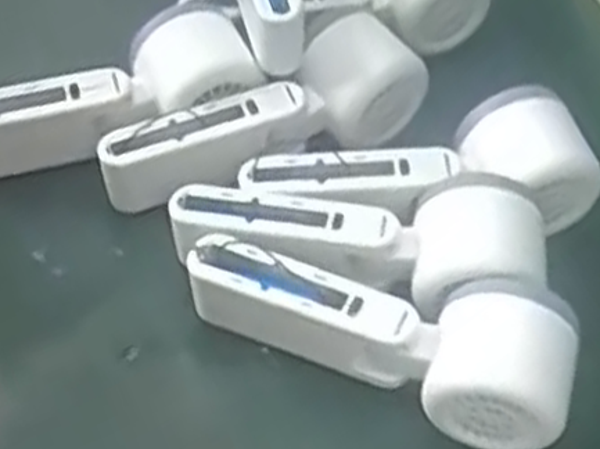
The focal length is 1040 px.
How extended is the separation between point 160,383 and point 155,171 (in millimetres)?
102

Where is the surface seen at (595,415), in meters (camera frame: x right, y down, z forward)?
(0.127, 0.082, 0.448)

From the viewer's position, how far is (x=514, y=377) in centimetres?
42.4

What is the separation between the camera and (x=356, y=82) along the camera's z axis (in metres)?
0.51

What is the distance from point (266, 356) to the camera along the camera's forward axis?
46.6 cm

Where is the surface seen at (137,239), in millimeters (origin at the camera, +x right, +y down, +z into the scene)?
(-78, 7, 498)

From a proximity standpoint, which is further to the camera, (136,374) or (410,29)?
(410,29)

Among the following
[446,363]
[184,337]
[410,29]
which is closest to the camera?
[446,363]

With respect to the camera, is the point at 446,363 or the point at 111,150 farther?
the point at 111,150

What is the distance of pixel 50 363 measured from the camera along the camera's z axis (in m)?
0.46

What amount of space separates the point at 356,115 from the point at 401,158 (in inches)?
1.79

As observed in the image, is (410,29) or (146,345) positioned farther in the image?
(410,29)

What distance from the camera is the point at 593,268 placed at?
1.591 feet

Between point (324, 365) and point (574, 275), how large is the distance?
123 mm

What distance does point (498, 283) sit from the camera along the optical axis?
43.1 cm

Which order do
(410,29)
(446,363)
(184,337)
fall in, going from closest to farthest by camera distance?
1. (446,363)
2. (184,337)
3. (410,29)

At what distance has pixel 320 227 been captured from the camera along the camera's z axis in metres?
0.46

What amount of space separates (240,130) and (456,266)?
0.400 ft

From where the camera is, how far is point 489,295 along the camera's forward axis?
0.43m

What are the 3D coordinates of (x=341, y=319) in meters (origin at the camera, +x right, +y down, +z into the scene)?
(0.017, 0.039, 0.423)

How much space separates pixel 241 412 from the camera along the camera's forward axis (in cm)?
45.4

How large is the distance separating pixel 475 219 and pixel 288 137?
0.11 meters

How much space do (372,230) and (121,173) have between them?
0.12m
